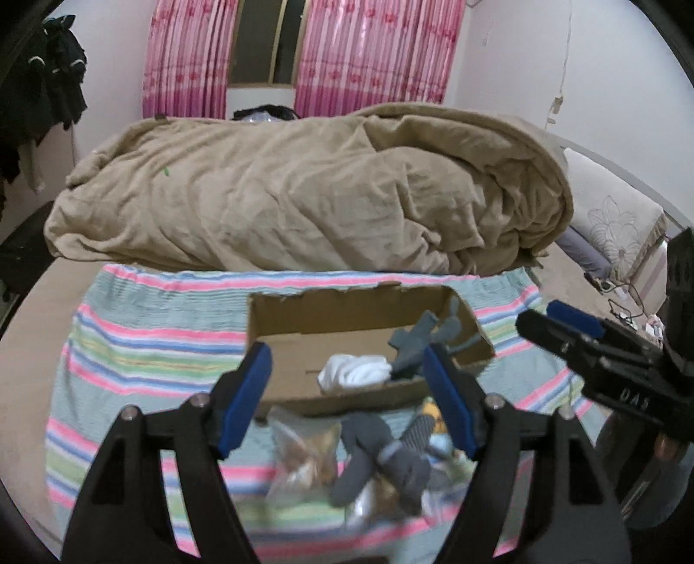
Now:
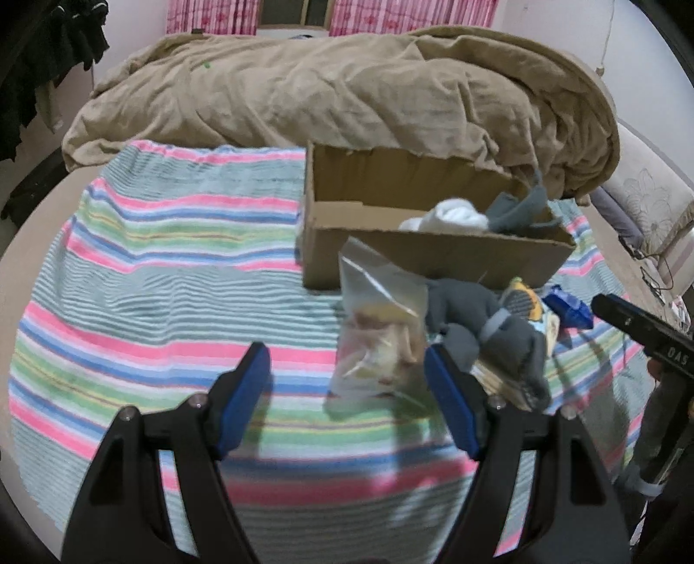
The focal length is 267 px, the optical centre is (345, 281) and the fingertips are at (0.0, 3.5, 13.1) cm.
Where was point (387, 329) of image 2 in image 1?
[306, 459]
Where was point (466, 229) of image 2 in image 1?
[363, 387]
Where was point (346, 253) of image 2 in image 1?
[272, 415]
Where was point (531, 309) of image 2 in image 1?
[433, 429]
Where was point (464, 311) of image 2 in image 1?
[366, 443]
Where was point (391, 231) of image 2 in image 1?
[301, 400]
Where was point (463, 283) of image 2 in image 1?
[370, 418]
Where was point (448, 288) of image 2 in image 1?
[356, 424]
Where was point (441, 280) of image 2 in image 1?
[352, 415]
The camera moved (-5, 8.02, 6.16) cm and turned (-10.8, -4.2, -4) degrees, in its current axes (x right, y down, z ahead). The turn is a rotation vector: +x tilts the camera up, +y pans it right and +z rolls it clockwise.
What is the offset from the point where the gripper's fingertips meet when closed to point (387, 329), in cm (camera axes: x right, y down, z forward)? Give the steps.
In image 1: (306, 459)
Lens distortion: too large to triangulate
Estimated depth ≈ 14.0 cm
Right of the camera = (x − centre x) × depth ÷ focal length = (387 − 345) × 14.0 ÷ 267 = 2.2 cm
Down from the camera = (y − centre y) × depth ÷ focal length = (329 − 281) × 14.0 ÷ 267 = 2.5 cm
Offset = (right, down, depth) − fingertips = (2.2, 2.5, 14.0) − (0.0, 3.5, 13.1) = (2.2, -1.0, 0.9) cm
Would closing now pinch that exact spot? maybe
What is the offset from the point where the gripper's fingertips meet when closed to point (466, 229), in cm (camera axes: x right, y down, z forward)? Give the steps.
In image 1: (363, 387)
Lens distortion: too large to triangulate
Estimated depth ≈ 15.9 cm
Right of the camera ≈ 7.9 cm
Down from the camera ≈ -3.4 cm
Offset = (right, down, depth) − fingertips = (7.9, -3.4, 15.9) − (0.0, 3.5, 13.1) = (7.9, -6.9, 2.8) cm
Would closing now pinch that exact spot? no
